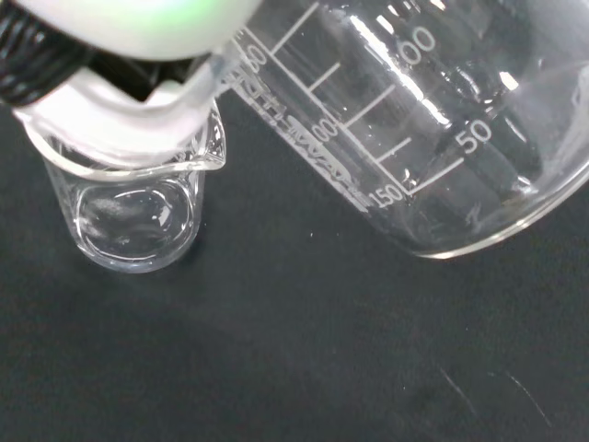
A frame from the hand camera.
> Say the depth of the point at (317, 381). (Unit: centimetres) Just the number.
27
> distance from camera to the point at (292, 236), in centimetres? Just the number.
31
> Which is farther from the spot the photo was taken from, the point at (81, 366) or the point at (236, 156)?
point at (236, 156)
> Measure the straight-line distance from the point at (317, 381) to the point at (75, 326). (Unit: centimetres) Just the number.
12
